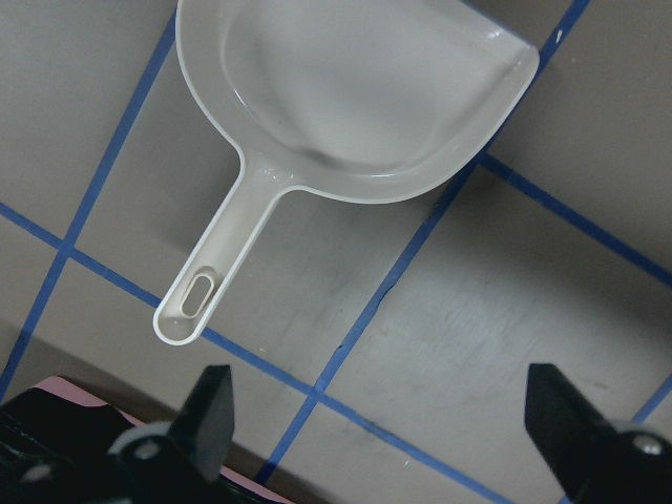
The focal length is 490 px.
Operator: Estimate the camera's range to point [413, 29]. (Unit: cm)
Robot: Approx. 34.7 centimetres
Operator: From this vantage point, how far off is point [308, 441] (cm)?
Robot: Approx. 42.8 centimetres
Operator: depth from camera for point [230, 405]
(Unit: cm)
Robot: Approx. 14.2 centimetres
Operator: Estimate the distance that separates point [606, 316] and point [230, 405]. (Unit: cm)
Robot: Approx. 34.3 centimetres
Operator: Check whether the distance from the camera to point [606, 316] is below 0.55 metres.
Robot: Yes
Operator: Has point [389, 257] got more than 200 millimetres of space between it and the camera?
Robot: Yes
